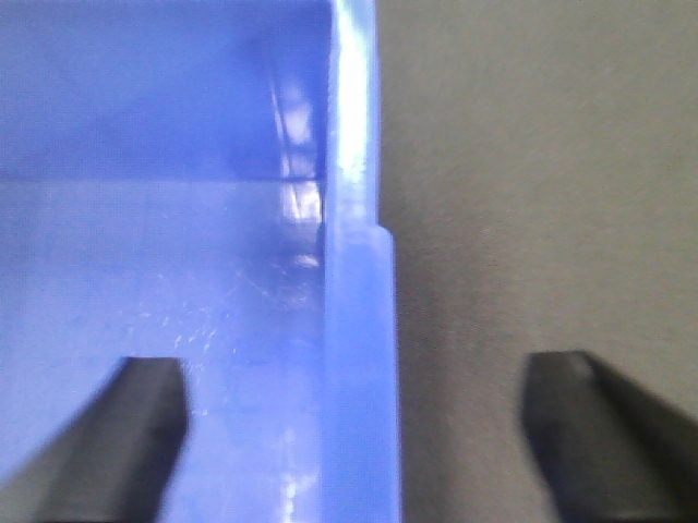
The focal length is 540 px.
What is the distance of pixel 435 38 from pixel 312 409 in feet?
0.866

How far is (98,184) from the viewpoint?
0.351 meters

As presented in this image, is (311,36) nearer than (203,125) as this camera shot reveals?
Yes

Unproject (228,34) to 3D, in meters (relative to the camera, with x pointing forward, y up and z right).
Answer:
(0.234, 0.091, -0.052)

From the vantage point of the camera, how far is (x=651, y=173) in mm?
348

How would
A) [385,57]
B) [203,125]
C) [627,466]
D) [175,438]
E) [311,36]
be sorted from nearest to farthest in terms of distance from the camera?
[627,466] < [175,438] < [311,36] < [203,125] < [385,57]

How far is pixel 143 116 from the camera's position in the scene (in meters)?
0.288

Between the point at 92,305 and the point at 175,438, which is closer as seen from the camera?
the point at 175,438

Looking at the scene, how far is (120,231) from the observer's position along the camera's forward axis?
0.340 m

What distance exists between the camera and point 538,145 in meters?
0.357

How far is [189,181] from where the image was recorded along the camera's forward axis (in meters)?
0.348

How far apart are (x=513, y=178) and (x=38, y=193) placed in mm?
305

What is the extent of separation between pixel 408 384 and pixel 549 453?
0.695 feet

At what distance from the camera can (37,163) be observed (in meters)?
0.337

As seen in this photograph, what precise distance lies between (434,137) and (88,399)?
26.1cm

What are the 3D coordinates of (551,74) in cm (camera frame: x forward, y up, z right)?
(37.5, 11.7, 14.0)

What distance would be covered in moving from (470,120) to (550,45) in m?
0.083

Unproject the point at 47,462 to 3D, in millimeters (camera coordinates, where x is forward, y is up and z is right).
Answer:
(77, -31, -43)

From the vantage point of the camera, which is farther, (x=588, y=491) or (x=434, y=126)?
(x=434, y=126)

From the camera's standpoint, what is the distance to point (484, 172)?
350mm

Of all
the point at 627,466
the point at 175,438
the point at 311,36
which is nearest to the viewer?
the point at 627,466

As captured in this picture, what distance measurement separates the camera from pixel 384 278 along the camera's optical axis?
5.87 inches

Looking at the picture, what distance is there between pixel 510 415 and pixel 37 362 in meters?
0.267
